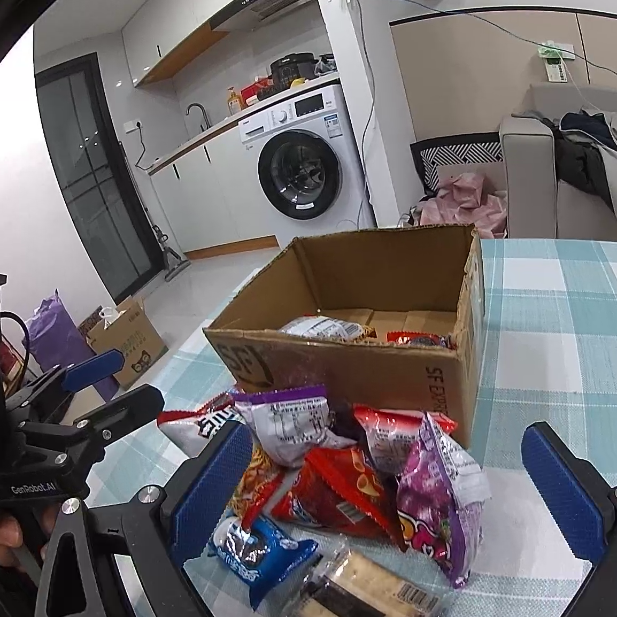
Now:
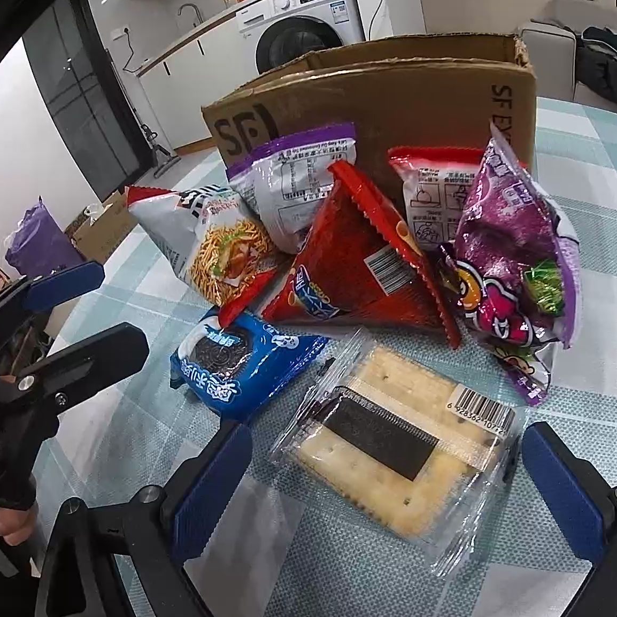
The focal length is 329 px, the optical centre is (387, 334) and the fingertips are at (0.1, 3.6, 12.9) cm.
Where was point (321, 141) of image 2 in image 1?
[301, 398]
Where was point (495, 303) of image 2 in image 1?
[424, 536]
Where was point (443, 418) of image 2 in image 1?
[389, 602]
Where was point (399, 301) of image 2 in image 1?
[363, 526]
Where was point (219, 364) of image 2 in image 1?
[244, 555]
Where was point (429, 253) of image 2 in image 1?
[388, 478]
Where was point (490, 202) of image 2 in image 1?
[418, 474]
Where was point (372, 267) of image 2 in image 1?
[342, 509]
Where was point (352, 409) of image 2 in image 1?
[333, 593]
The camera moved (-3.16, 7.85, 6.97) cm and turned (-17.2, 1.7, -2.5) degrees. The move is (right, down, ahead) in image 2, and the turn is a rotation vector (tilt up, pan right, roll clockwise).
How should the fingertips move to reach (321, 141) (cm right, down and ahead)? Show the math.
In image 1: (301, 398)
Lens distortion: too large to triangulate
Depth by eye ≈ 15.1 cm
Right of the camera ≈ -3.5 cm
Down from the camera ≈ -10.3 cm
Offset = (right, down, depth) - fingertips = (-3.5, -10.3, 15.1) - (0.1, 3.6, 12.9) = (-3.6, -13.9, 2.2) cm
Would closing now pinch that exact spot? no
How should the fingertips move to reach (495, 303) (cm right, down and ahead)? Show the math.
In image 1: (424, 536)
Lens distortion: too large to triangulate
Depth by eye ≈ 12.6 cm
Right of the camera ≈ 4.3 cm
Down from the camera ≈ -1.2 cm
Offset = (right, down, depth) - fingertips = (4.3, -1.2, 12.6) - (0.1, 3.6, 12.9) = (4.2, -4.8, -0.3) cm
Would closing now pinch that exact spot? no
